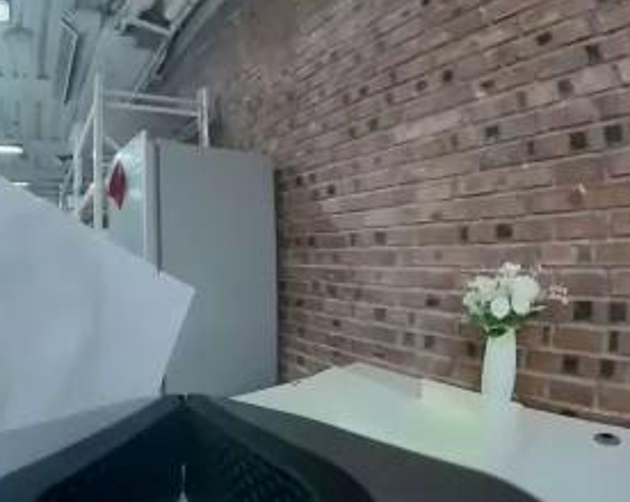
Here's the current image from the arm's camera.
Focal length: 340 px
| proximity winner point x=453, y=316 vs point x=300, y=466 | point x=300, y=466 |
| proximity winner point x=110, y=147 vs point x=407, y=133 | point x=407, y=133 |
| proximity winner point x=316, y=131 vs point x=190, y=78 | point x=316, y=131 |
